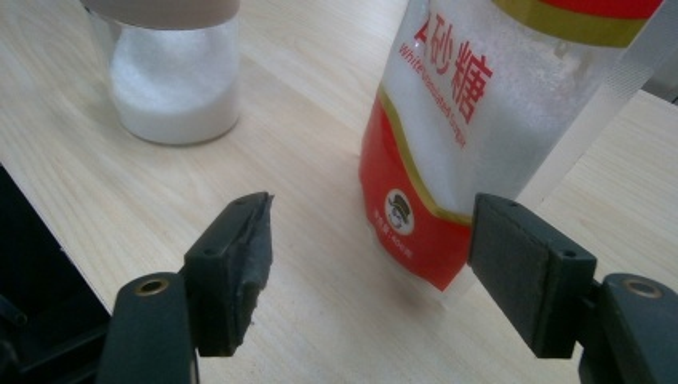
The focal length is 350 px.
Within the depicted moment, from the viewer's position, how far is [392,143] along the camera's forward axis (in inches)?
6.66

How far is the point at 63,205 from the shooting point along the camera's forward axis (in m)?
0.18

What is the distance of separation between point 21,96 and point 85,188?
99 mm

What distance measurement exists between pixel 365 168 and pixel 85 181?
15.6 centimetres

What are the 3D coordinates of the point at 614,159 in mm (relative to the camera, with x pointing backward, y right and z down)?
(-316, 254, -30)

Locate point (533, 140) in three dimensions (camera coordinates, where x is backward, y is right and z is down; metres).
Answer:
(-0.106, 0.060, -0.016)

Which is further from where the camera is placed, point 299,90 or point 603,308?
point 299,90

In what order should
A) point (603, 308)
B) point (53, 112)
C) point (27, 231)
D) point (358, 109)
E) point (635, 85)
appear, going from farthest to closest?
point (358, 109) > point (53, 112) > point (27, 231) > point (635, 85) > point (603, 308)

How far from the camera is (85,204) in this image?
0.596 ft

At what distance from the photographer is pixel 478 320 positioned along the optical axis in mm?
178

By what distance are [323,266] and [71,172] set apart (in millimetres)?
152

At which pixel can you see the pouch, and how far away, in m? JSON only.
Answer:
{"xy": [448, 120], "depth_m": 0.136}

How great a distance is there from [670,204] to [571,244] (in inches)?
12.08

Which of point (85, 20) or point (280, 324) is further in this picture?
point (85, 20)

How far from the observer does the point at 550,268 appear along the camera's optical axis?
0.229 feet

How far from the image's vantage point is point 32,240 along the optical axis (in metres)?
0.19

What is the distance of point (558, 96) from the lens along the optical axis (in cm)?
9.6

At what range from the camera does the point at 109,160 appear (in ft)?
0.67
